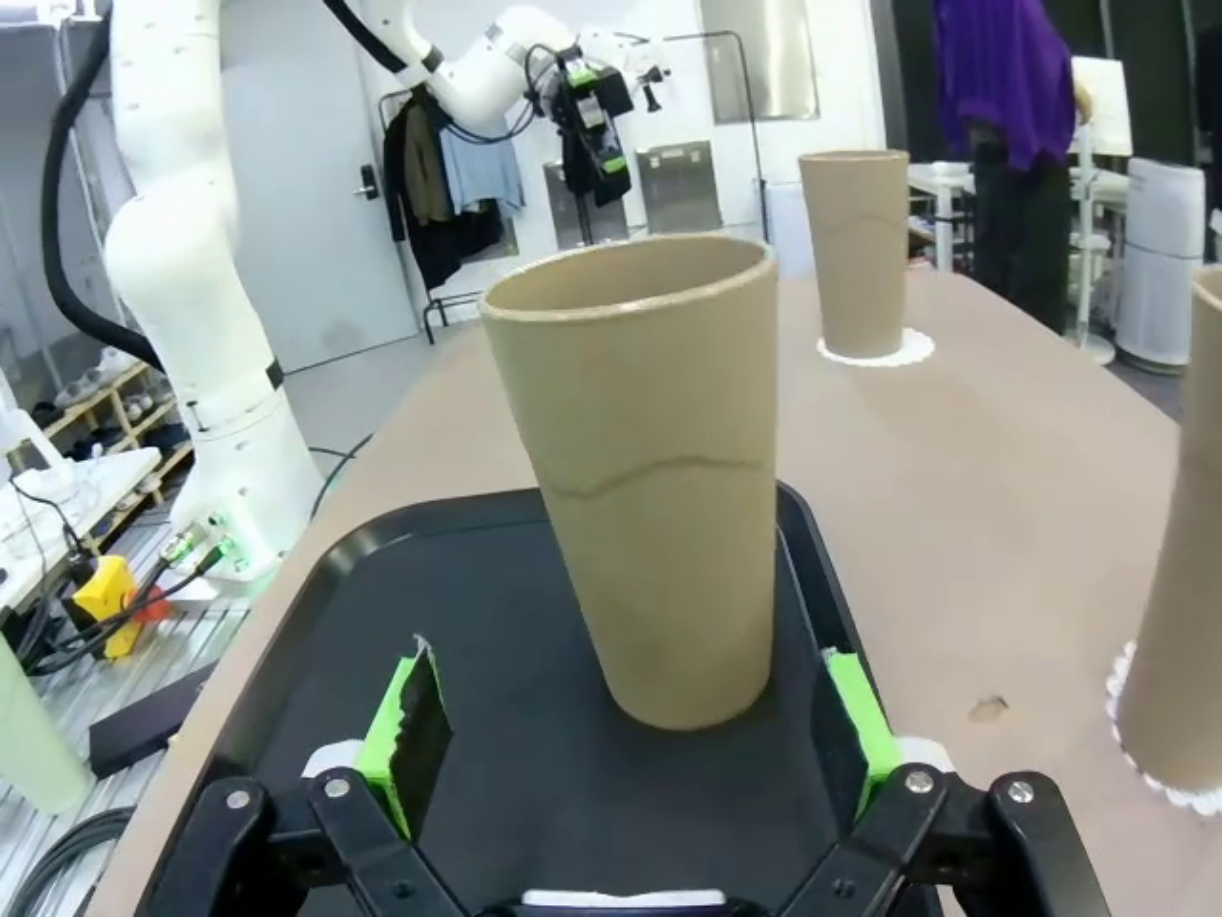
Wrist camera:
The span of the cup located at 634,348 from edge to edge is seven centimetres.
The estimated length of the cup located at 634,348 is seventeen centimetres.
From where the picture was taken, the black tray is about twenty-two centimetres away.
